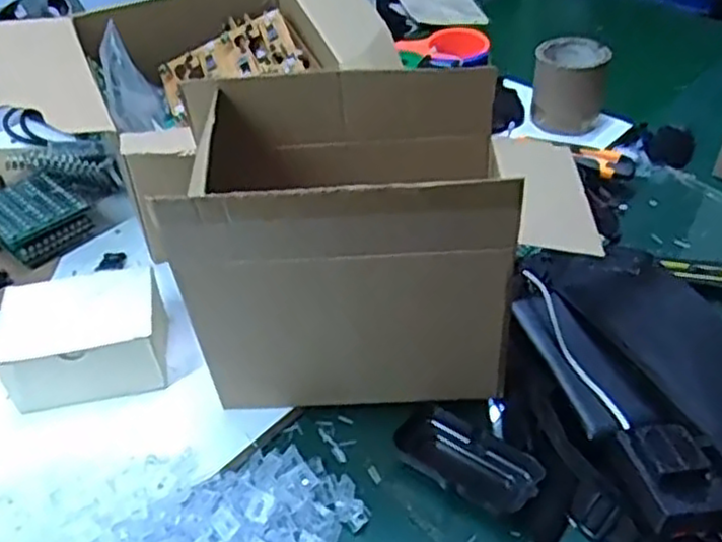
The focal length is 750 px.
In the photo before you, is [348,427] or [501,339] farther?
[348,427]

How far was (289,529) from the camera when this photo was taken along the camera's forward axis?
20.57 inches

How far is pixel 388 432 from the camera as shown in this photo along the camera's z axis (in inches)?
23.23

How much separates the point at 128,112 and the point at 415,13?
718mm

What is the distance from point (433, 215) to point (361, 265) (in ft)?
0.20

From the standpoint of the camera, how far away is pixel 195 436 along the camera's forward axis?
58.7 cm

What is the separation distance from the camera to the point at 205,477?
550 mm

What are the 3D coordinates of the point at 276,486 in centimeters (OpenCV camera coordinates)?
(-6.1, 15.6, 54.0)

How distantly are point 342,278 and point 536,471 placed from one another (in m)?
0.20

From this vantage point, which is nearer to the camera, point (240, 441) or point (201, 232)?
point (201, 232)

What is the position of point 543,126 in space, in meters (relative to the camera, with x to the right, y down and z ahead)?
(0.219, -0.174, 0.900)

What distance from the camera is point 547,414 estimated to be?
547 mm

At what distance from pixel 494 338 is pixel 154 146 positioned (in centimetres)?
29.9

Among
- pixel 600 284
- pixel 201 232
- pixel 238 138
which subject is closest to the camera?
pixel 201 232

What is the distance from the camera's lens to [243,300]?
49.4 centimetres

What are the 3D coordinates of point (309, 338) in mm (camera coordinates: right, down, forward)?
(-36, 48, 527)

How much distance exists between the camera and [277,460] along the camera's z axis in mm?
568

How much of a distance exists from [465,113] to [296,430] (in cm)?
28.1

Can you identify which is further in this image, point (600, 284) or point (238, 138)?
point (600, 284)

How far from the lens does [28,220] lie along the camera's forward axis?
72.2 centimetres

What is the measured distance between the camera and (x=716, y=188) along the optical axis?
823 millimetres

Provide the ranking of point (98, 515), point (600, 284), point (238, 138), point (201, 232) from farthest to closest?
point (600, 284) > point (238, 138) > point (98, 515) > point (201, 232)

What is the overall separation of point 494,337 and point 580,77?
1.428 ft
